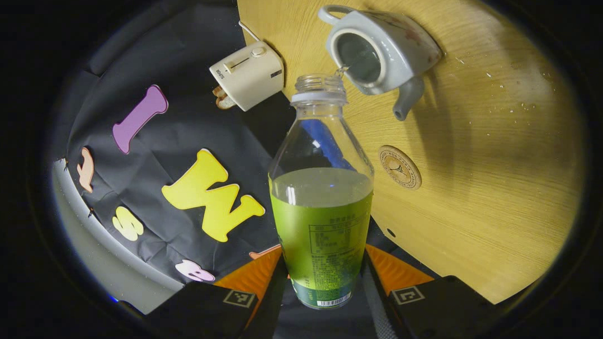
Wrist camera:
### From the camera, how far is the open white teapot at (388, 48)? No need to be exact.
0.07 metres

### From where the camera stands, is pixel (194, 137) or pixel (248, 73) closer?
Pixel (248, 73)

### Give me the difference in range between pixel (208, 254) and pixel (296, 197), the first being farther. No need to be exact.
0.54 metres

